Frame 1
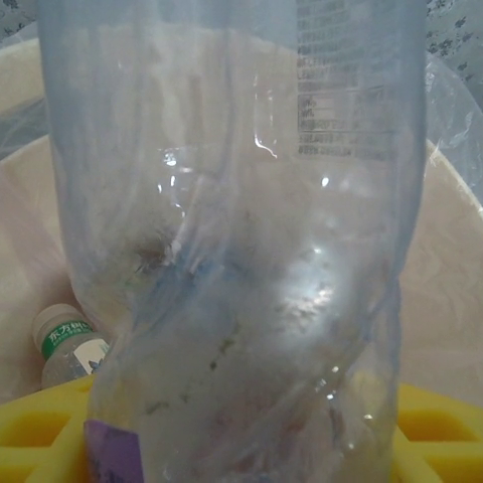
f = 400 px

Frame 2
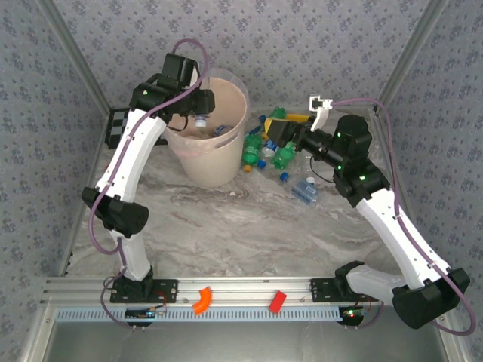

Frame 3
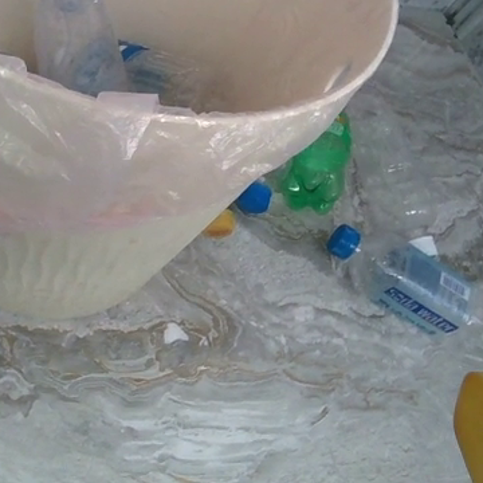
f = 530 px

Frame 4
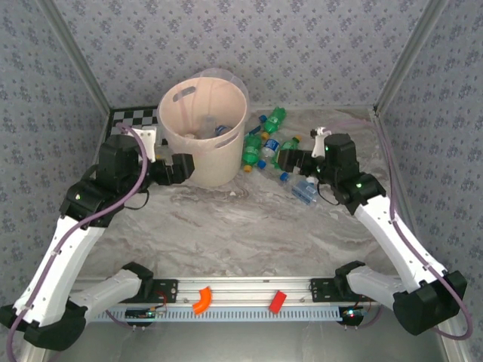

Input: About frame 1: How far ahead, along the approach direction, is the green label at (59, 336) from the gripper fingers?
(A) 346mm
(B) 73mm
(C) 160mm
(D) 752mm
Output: C
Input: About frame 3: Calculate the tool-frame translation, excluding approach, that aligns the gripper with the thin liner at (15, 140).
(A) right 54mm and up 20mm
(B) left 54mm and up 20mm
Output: B
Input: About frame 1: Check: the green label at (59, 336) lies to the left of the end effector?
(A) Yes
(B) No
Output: A
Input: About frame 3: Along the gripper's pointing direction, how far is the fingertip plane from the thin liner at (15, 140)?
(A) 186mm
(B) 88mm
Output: B
